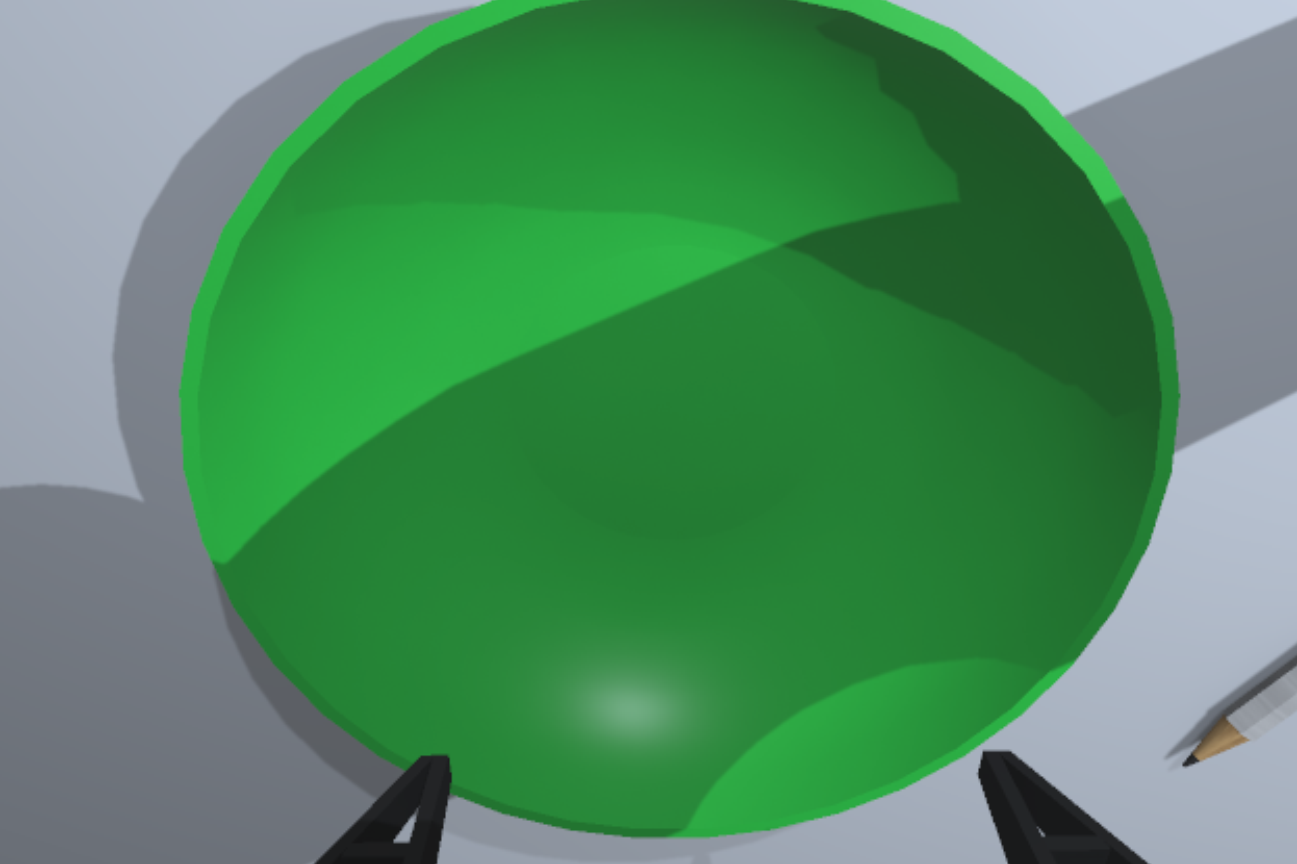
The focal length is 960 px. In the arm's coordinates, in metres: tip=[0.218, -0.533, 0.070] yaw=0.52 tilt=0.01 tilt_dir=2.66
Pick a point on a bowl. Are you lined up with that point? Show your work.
Bowl: pixel (679, 400)
Going straight down, the gripper lands at: (684, 407)
Error right in the image ≈ -0.001 m
Error up in the image ≈ 0.002 m
Image right, in the arm's axes = (cos(yaw), sin(yaw)) = (cos(0.52), sin(0.52)) = (0.868, 0.497)
Image up, in the arm's axes = (-sin(yaw), cos(yaw)) = (-0.497, 0.868)
Move = error right × image right + error up × image up = -0.001 × (0.868, 0.497) + 0.002 × (-0.497, 0.868) = (-0.002, 0.001) m
Goal = tip + move = (0.218, -0.533) + (-0.002, 0.001) = (0.216, -0.532) m
Distance to move = √((-0.002)² + 0.001²) = 0.002 m
Lined up (within 0.02 m)? 0.002 < 0.02, so yes
